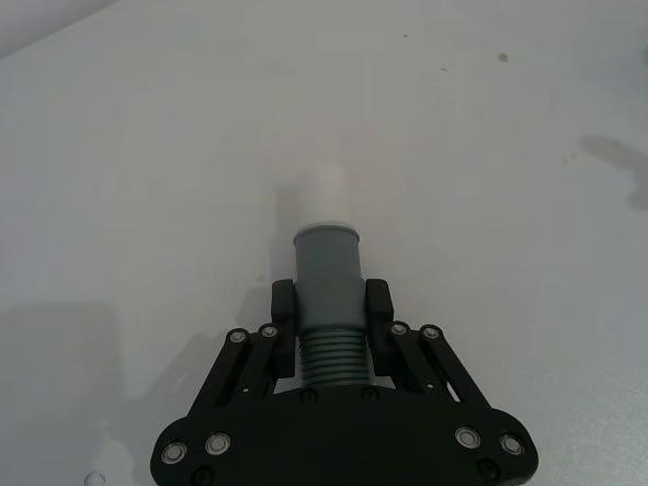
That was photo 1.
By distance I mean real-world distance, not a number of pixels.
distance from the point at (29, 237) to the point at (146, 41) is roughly 13 cm
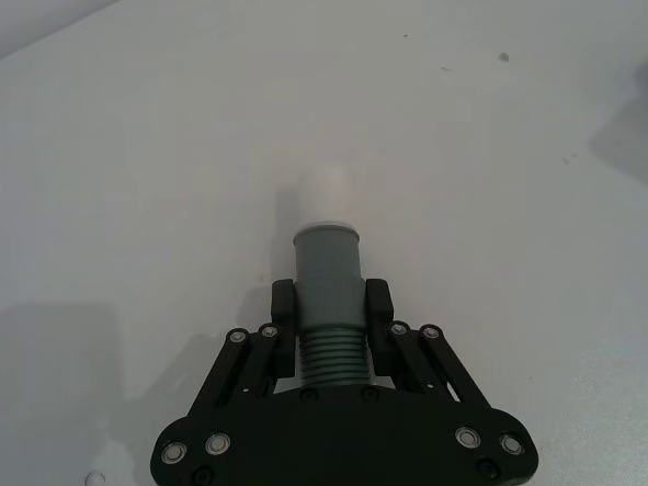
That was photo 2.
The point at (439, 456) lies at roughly 9 cm from the camera.
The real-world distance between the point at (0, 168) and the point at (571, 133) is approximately 28 cm.
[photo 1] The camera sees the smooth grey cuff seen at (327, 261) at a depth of 16 cm.
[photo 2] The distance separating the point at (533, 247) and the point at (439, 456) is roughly 12 cm.
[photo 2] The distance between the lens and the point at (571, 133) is 20 cm.
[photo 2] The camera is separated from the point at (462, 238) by 18 cm.
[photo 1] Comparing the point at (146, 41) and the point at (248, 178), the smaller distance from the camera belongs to the point at (248, 178).
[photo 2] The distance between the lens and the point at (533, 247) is 18 cm.
